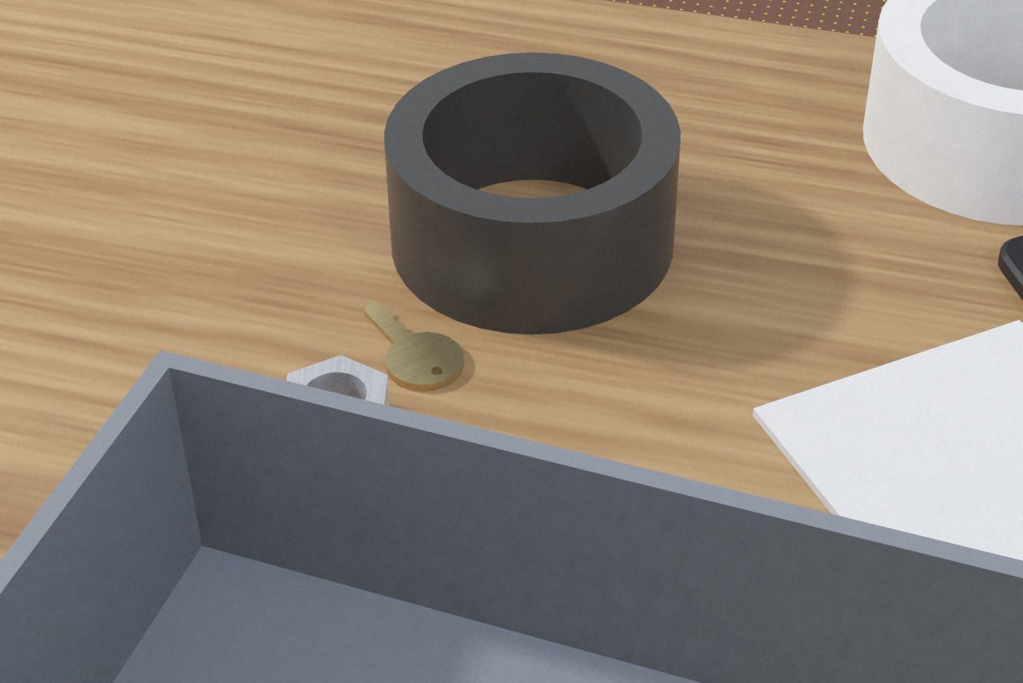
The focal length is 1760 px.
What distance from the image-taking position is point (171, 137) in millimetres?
690

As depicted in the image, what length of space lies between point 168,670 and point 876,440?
0.753 ft

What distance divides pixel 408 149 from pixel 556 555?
0.18m

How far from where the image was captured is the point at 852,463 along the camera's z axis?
1.798 ft

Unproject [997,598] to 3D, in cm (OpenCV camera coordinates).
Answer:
(11.8, 6.2, 42.6)

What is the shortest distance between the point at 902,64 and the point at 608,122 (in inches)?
4.29

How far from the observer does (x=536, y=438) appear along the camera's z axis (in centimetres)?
56.2

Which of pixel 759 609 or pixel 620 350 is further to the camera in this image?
pixel 620 350

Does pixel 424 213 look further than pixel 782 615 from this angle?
Yes

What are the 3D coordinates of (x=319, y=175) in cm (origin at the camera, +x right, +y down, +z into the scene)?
(-7.3, -6.3, 67.0)

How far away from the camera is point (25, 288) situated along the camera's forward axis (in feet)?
2.04

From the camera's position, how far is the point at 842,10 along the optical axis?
2.05m

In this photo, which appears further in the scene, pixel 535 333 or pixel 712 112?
pixel 712 112

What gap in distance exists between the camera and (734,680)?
0.48 meters

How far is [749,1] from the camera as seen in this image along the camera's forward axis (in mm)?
2065

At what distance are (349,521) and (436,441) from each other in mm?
49

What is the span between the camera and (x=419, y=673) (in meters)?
0.49
